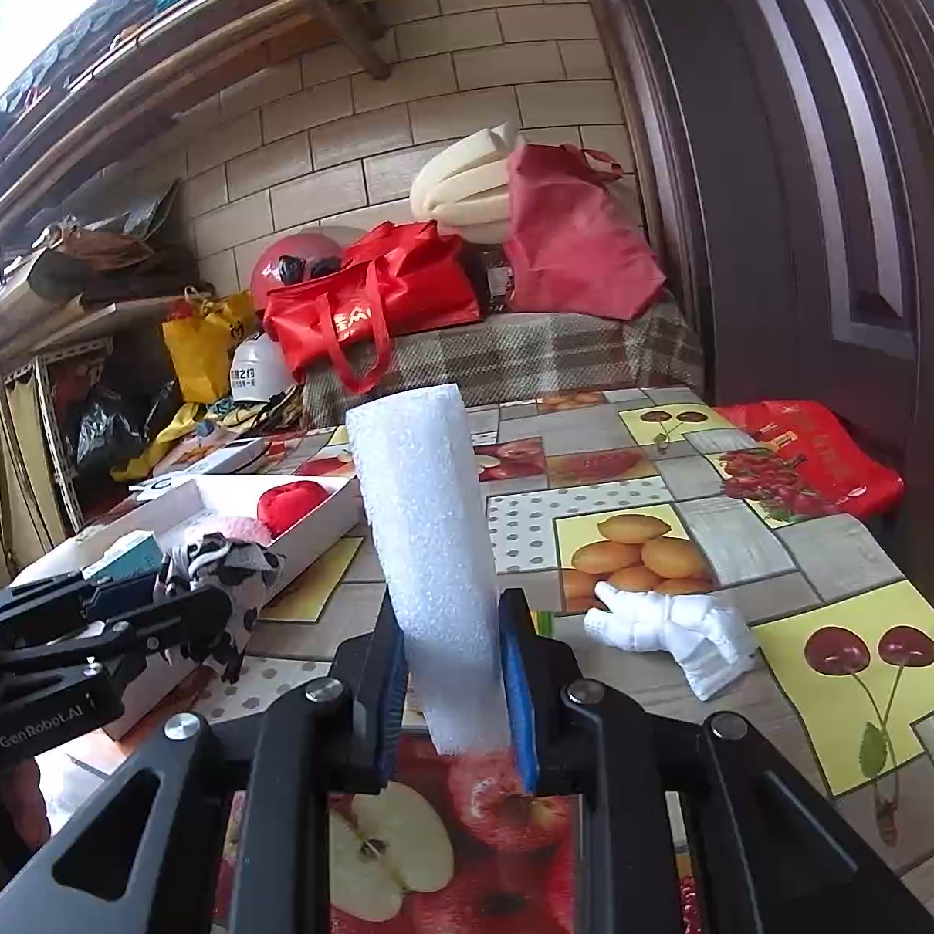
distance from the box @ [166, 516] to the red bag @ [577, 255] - 70.6 centimetres
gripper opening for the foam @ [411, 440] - 2.3 centimetres
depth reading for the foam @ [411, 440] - 9.0 centimetres
